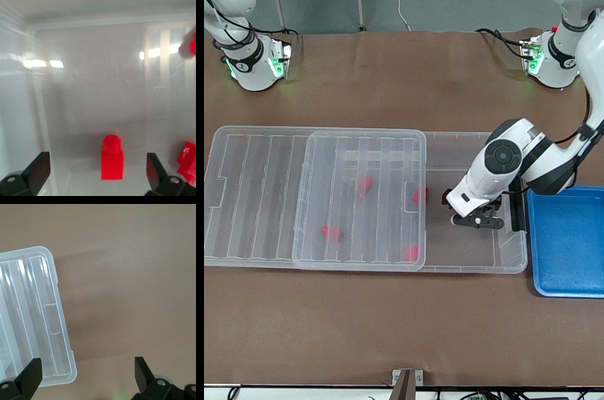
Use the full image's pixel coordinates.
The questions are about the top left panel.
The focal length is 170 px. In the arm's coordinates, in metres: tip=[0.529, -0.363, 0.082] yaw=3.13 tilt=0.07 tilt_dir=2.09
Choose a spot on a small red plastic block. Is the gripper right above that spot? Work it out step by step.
Small red plastic block: pixel (112, 157)
Spot straight below the gripper: (99, 133)
Gap right in the image ≈ 0.016 m
Gap up in the image ≈ -0.023 m
Image right, in the arm's axes = (cos(yaw), sin(yaw)) = (cos(3.13), sin(3.13)) = (-1.000, 0.012)
Image up, in the arm's axes = (-sin(yaw), cos(yaw)) = (-0.012, -1.000)
Move = gap right * image right + gap up * image up = 0.016 * (-1.000, 0.012) + (-0.023) * (-0.012, -1.000) = (-0.016, 0.023) m
Goal = tip + move = (0.529, -0.363) + (-0.016, 0.023) = (0.513, -0.340) m
Length of the move = sqrt((-0.016)^2 + 0.023^2) = 0.028 m
Lined up (within 0.02 m)? 0.028 >= 0.02, so no
